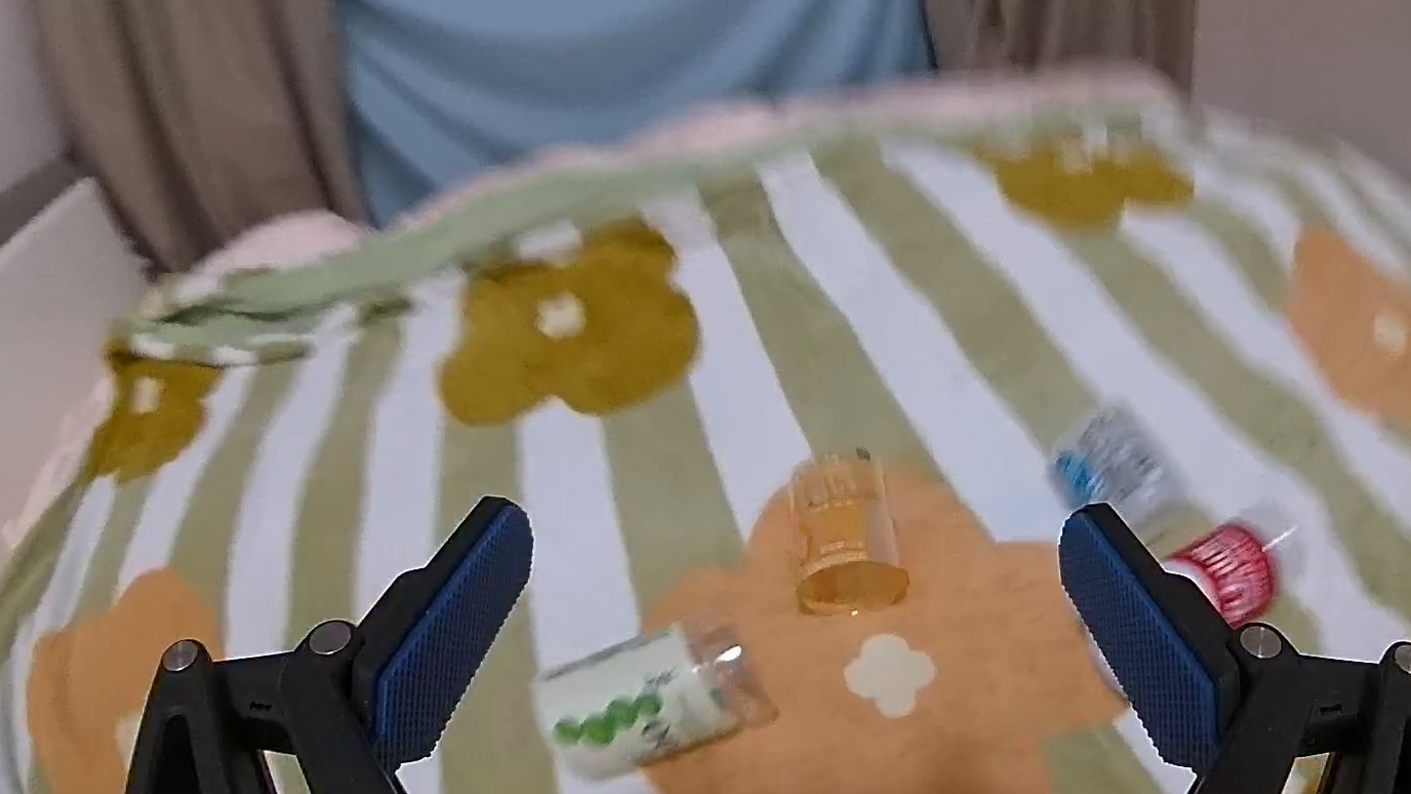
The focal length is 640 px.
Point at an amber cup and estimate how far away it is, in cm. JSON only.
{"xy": [846, 536], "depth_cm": 31.1}
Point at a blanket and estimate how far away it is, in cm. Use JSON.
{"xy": [697, 335], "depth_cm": 51.2}
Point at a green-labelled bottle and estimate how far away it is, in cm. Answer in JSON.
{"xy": [651, 700], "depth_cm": 23.9}
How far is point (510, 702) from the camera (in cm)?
28.0
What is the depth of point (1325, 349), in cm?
40.5
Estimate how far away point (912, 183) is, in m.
0.621
